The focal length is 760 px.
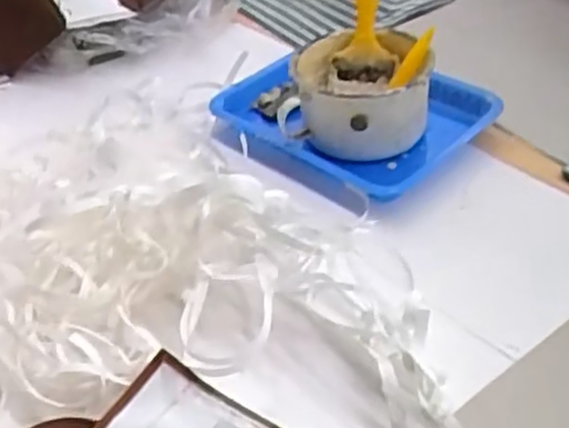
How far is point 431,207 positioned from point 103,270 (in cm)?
31.1

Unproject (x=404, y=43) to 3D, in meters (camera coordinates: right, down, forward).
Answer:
(0.130, -0.185, 0.810)

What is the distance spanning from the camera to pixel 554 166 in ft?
2.470

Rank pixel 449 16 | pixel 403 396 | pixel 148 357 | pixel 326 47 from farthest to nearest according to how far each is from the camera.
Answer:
pixel 449 16 > pixel 326 47 > pixel 148 357 > pixel 403 396

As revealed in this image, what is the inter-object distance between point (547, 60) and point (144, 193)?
2.216 feet

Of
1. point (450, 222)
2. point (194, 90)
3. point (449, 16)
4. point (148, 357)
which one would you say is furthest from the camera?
point (449, 16)

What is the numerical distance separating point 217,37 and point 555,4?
48.0 cm

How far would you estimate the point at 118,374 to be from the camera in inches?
22.60

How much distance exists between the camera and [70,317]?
2.032 feet

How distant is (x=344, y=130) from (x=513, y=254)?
0.676 feet

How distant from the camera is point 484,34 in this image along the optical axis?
3.514 ft

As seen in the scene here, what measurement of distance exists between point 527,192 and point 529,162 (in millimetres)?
65

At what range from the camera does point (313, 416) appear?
57.3 cm

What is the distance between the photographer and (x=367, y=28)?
32.04 inches

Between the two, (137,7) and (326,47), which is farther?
(137,7)

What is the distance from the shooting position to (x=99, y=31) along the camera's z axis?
1021 millimetres

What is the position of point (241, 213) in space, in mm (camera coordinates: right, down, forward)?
(-37, -1, 653)

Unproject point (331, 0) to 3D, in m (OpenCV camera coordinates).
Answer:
(0.072, -0.327, 1.146)

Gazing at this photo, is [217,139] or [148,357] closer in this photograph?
[148,357]

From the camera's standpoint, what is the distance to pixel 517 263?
0.713m

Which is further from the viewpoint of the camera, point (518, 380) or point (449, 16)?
point (449, 16)

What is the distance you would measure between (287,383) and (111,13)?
2.124 ft

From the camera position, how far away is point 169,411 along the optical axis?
1.834ft
